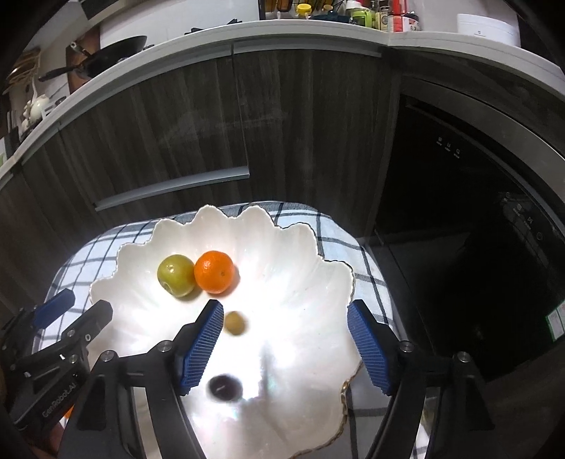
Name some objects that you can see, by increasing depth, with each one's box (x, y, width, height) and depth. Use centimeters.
white scalloped bowl: [89, 206, 272, 253], 17.9 cm
small brown round fruit: [224, 311, 22, 25], 20.4 cm
green round fruit: [157, 254, 39, 44], 20.8 cm

